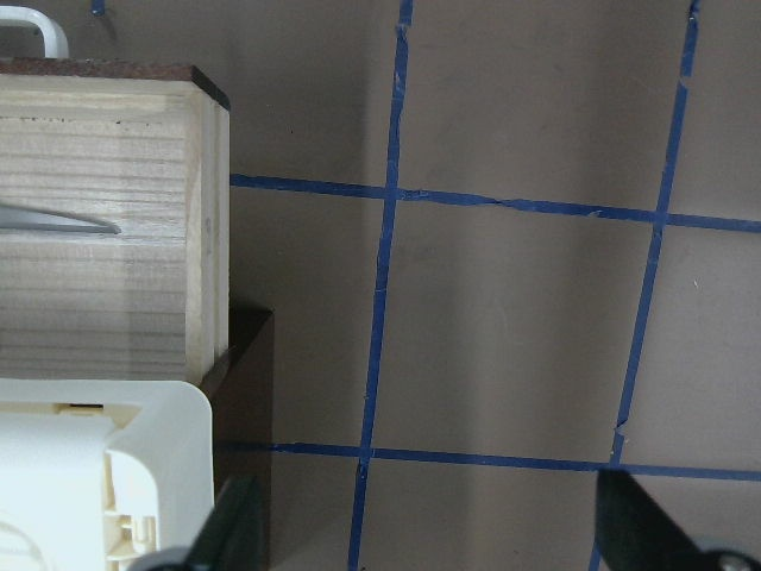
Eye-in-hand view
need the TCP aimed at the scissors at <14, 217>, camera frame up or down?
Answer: up
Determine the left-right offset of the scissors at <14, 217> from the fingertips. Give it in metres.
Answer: 0.244 left
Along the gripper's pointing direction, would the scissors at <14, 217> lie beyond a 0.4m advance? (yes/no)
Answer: No
